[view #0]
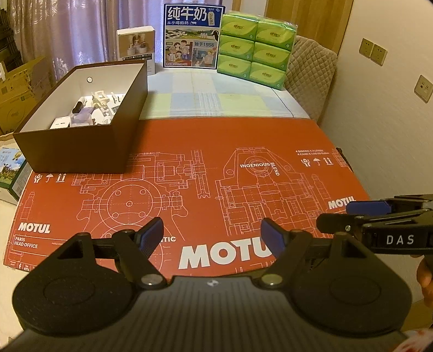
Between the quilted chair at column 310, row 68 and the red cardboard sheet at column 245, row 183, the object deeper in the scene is the quilted chair.
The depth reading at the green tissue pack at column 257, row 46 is 609 mm.
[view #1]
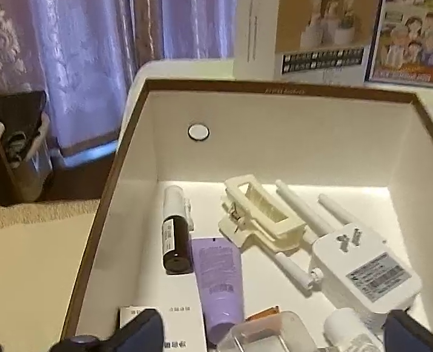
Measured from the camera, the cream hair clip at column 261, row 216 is 378 mm away.
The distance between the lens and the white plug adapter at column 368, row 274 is 328 mm.
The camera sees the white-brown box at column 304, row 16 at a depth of 467 mm.
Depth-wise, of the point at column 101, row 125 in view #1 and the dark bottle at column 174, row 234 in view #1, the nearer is the dark bottle at column 174, row 234 in view #1.
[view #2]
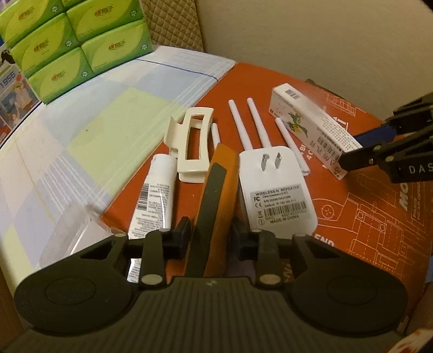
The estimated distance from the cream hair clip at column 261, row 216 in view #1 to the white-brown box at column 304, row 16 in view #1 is 235 mm.
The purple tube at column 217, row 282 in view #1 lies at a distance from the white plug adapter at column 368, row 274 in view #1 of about 117 mm.
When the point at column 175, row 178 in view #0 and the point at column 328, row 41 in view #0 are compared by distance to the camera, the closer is the point at column 175, row 178 in view #0.
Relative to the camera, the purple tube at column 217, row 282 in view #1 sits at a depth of 334 mm.
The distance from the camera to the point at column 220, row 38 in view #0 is 632 mm.
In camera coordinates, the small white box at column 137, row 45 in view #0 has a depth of 570 mm.
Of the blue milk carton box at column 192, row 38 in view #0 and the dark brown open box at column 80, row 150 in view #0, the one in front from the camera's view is the dark brown open box.
